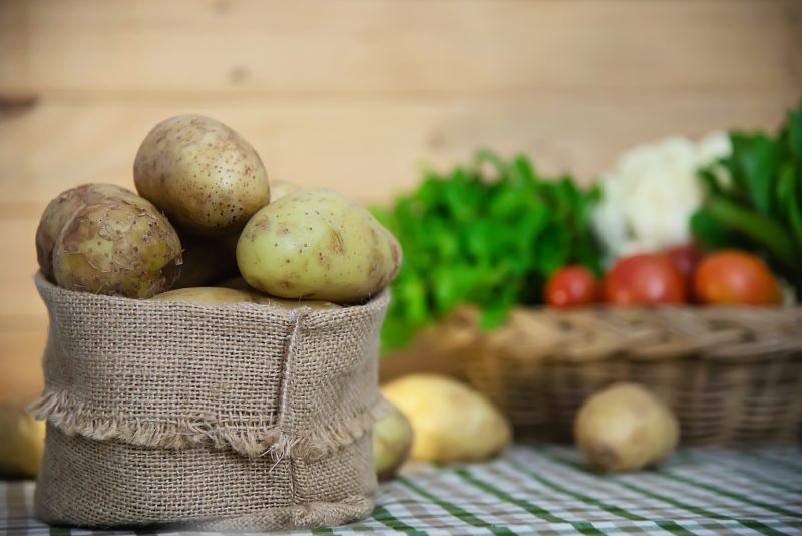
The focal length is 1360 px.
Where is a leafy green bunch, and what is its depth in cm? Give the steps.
Pixel: (483, 241)
Edges: (393, 285), (595, 189)
Size in pixels = √((595 - 393)² + (285 - 189)²) = 224 px
Actual size ≈ 17.8 cm
Depth = focal length · actual size / size in pixels = 1360 · 17.8 / 224 = 108.1 cm
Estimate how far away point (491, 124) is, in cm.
124.8
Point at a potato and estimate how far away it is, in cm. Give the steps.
Pixel: (317, 249)
Edges: (237, 243), (399, 255)
Size in pixels = √((399 - 237)² + (255 - 243)²) = 162 px
Actual size ≈ 8.4 cm
Depth = focal length · actual size / size in pixels = 1360 · 8.4 / 162 = 70.5 cm
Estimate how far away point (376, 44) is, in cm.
121.9
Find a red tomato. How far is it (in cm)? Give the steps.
Pixel: (736, 280)
Edges: (696, 273), (779, 287)
Size in pixels = √((779 - 696)² + (287 - 273)²) = 84 px
Actual size ≈ 6.0 cm
Depth = focal length · actual size / size in pixels = 1360 · 6.0 / 84 = 97.1 cm
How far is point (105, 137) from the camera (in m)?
1.156
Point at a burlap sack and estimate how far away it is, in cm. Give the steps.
Pixel: (208, 414)
Edges: (33, 408), (379, 414)
Size in pixels = √((379 - 33)² + (414 - 408)²) = 346 px
Actual size ≈ 17.6 cm
Depth = focal length · actual size / size in pixels = 1360 · 17.6 / 346 = 69.2 cm
